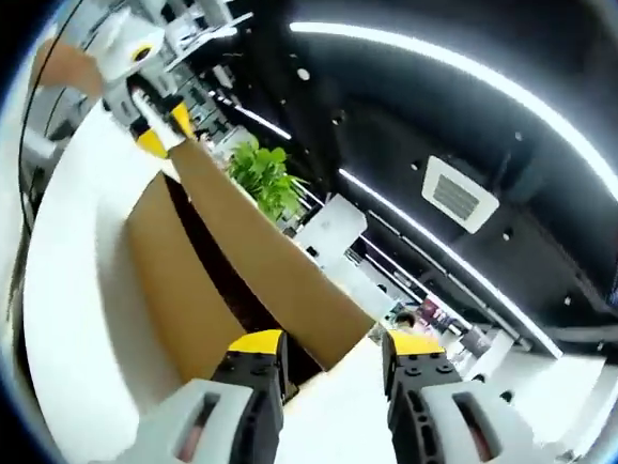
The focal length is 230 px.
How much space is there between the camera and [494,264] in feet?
7.018

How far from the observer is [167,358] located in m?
0.136

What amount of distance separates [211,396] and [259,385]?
1.7 centimetres

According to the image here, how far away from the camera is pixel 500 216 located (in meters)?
1.676

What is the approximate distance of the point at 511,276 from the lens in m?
1.979

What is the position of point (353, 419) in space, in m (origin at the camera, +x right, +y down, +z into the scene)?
(0.083, 0.396, 0.344)

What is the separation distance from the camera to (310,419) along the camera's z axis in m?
0.240

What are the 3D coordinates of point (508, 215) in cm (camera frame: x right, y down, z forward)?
(197.6, -16.6, 158.4)

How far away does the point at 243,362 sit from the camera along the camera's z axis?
0.242 ft

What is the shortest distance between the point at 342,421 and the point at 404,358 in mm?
382

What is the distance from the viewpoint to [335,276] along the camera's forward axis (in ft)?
4.241

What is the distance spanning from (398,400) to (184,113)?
1.012 feet

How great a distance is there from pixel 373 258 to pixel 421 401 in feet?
12.783

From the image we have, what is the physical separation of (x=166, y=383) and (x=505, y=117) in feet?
6.714

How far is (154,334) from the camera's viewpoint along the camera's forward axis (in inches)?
5.63

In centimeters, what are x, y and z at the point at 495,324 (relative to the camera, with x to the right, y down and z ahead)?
(330.8, 169.8, 274.2)

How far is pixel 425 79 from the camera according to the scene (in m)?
1.334
